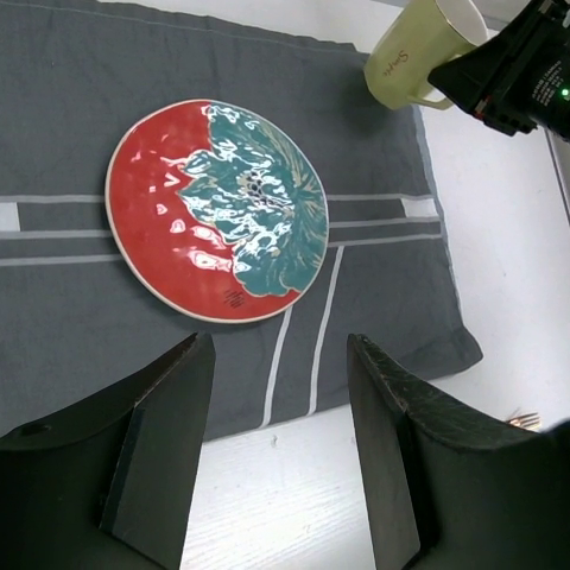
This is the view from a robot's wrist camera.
- how wide the plate at (216,201) is?
A) 22 cm
B) 44 cm
C) 11 cm
- A) 22 cm
- Please compute the straight-line distance between the mug at (432,32) and the plate at (216,201).
A) 8 cm
B) 4 cm
C) 14 cm
D) 25 cm
- D) 25 cm
